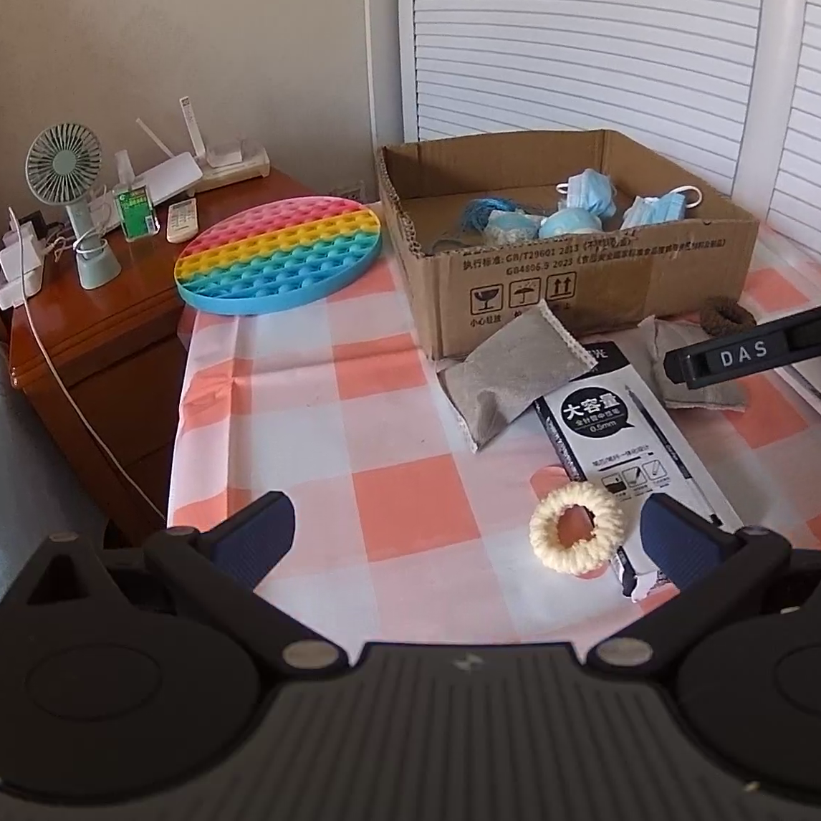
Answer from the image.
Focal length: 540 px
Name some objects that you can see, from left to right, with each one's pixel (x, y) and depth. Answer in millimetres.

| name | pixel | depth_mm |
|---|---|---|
| green handheld fan | [62, 164] | 465 |
| wooden nightstand | [116, 347] | 512 |
| white remote control | [182, 225] | 620 |
| white power strip | [256, 162] | 778 |
| rainbow pop-it toy | [277, 256] | 441 |
| blue face mask | [502, 228] | 396 |
| gray fabric pouch | [533, 355] | 297 |
| blue face mask | [567, 220] | 372 |
| cream scrunchie | [584, 557] | 220 |
| blue face mask | [591, 190] | 428 |
| white pen box | [607, 428] | 273 |
| cardboard box | [616, 279] | 337 |
| gray fabric pouch | [660, 337] | 337 |
| blue face mask | [672, 206] | 389 |
| brown scrunchie | [719, 316] | 352 |

